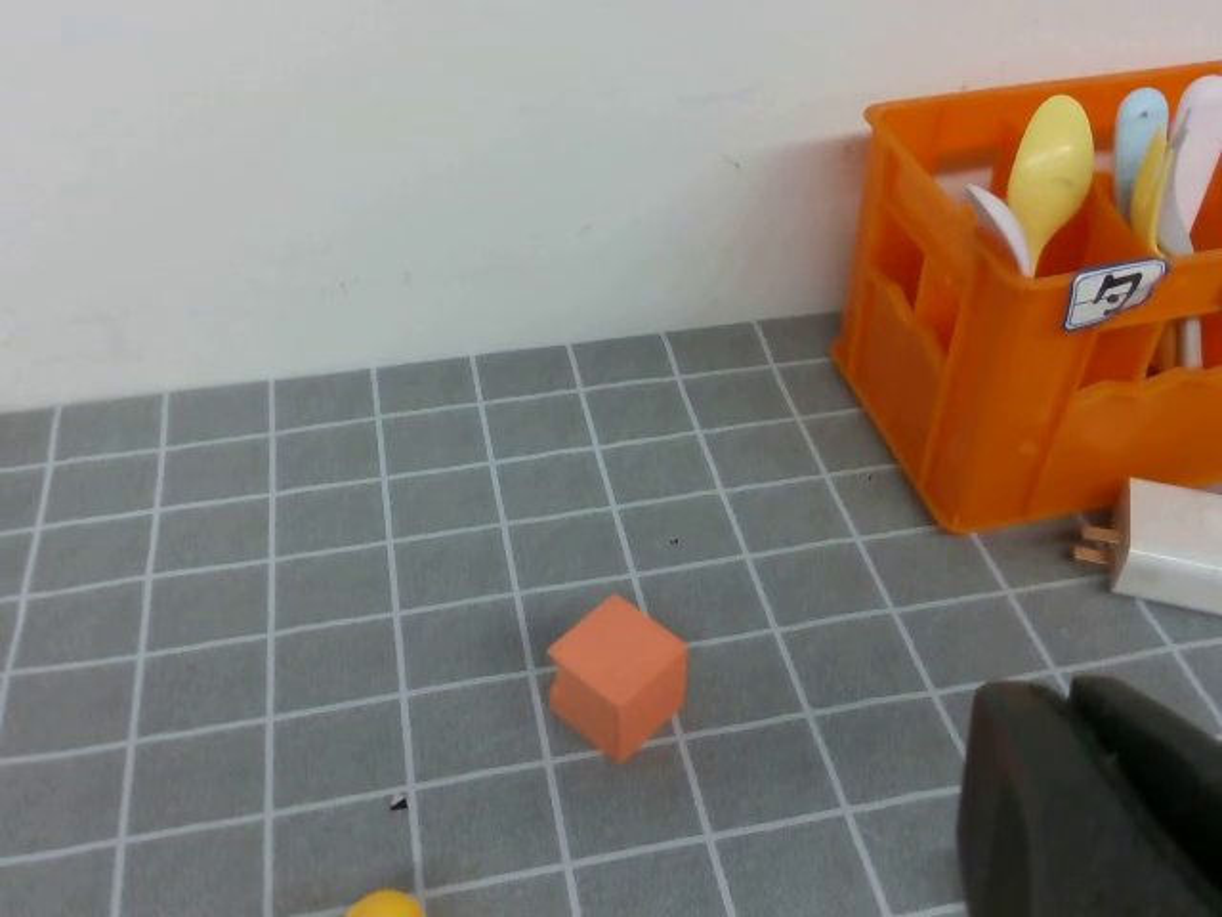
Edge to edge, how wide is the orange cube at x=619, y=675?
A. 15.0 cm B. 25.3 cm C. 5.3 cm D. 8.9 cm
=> C. 5.3 cm
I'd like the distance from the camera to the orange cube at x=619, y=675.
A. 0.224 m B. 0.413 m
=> B. 0.413 m
